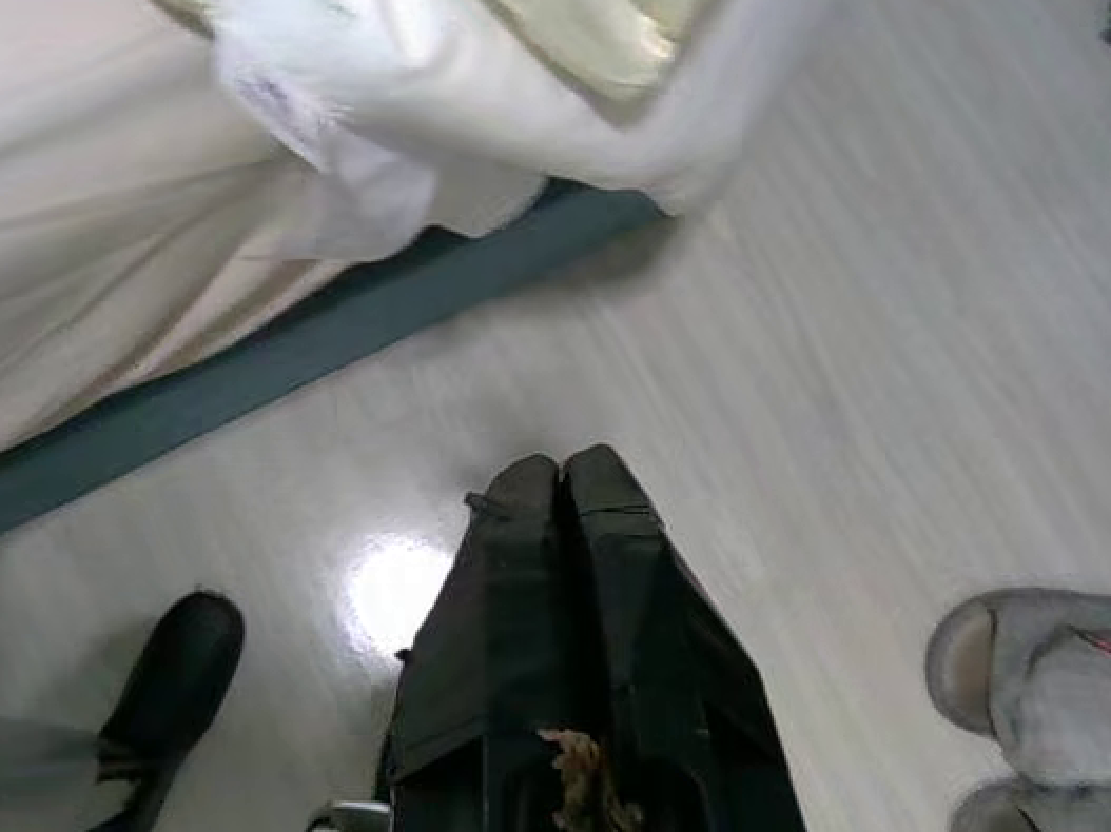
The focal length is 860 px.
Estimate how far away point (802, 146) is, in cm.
74.8
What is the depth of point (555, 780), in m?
0.062
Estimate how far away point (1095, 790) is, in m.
0.586
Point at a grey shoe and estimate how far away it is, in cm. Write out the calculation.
Pixel: (1036, 670)
Opposite edges: (1036, 590), (1036, 780)
Apparent span = 780 - 590 = 190 px
True span ≈ 13.5 cm
Distance = focal length * true span / apparent span = 860 * 13.5 / 190 = 61.1 cm
